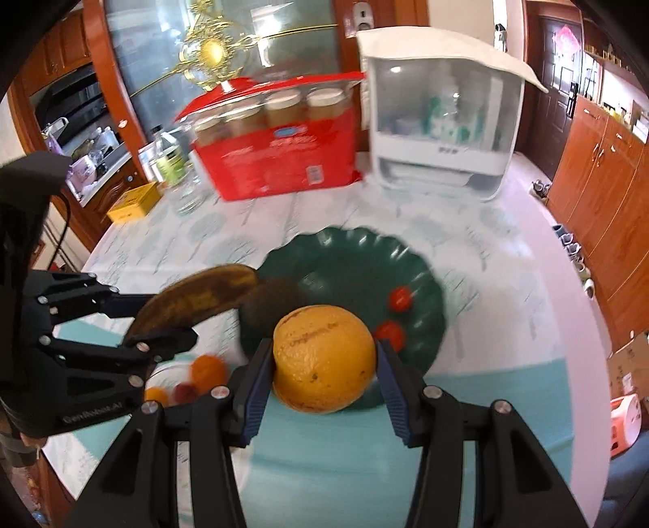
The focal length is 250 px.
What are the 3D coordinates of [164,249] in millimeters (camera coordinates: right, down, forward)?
(-325, -59, 420)

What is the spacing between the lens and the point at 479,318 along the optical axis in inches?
10.35

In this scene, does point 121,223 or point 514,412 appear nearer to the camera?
point 514,412

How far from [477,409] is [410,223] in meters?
0.342

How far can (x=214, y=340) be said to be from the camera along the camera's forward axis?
29.2 centimetres

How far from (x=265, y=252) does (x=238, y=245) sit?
0.194 ft

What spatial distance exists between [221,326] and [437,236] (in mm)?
338

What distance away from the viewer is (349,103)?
0.329 m

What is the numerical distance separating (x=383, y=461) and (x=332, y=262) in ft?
0.819

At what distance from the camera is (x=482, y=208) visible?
0.380 meters

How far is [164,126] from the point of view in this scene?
1.658 feet

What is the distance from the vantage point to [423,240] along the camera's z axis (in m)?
0.347

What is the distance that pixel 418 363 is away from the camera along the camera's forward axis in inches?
8.87

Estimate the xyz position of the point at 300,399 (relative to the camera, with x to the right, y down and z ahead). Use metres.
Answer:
(-0.011, 0.053, 0.100)

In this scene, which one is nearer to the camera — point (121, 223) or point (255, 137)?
point (255, 137)

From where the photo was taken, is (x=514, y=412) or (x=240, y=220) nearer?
(x=514, y=412)

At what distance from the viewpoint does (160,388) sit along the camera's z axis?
236mm

